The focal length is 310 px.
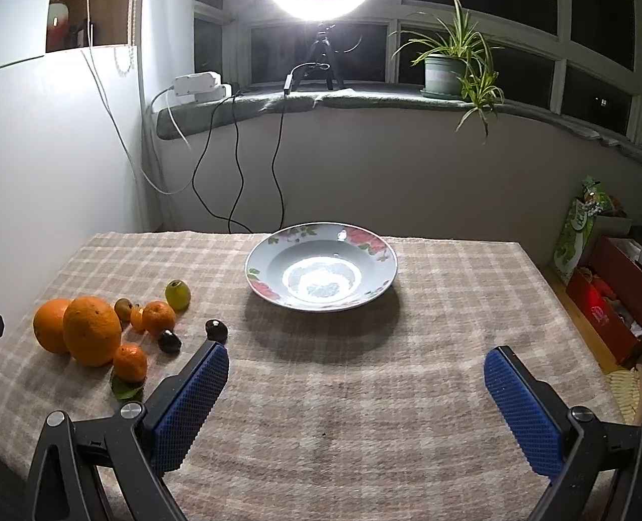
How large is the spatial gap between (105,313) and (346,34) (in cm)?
142.6

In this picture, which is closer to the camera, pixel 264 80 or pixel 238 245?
pixel 238 245

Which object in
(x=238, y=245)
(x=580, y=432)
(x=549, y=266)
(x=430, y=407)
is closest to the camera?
(x=580, y=432)

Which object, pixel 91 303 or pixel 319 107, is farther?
pixel 319 107

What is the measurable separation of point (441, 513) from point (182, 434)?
191mm

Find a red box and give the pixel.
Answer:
(624, 292)

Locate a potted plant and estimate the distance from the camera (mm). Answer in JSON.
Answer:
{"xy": [445, 74], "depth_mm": 587}

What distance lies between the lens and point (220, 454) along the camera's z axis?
0.200 meters

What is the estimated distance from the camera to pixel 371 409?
9.15 inches

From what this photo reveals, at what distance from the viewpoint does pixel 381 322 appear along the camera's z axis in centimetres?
32.2

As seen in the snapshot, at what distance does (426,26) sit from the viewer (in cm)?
101.8

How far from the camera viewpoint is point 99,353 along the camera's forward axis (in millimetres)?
251

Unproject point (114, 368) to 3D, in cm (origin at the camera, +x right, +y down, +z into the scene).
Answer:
(-20.4, 10.3, 24.0)

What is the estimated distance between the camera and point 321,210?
0.767 meters

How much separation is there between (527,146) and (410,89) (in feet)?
2.149

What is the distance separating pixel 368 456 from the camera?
19.7cm

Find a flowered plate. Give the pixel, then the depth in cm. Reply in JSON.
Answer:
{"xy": [320, 268], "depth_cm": 39.7}

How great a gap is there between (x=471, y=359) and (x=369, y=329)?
4.33 inches

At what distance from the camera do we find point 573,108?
3.585 feet

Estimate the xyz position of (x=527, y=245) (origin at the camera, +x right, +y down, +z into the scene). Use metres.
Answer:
(0.600, -0.044, 0.759)
